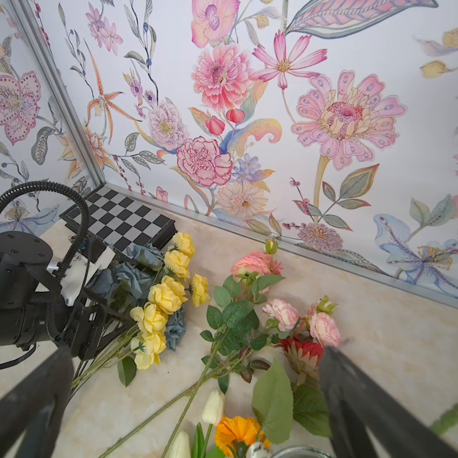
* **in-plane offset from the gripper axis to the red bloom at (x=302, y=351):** Right 160 millimeters and down 253 millimeters
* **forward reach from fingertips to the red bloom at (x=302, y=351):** 204 millimeters
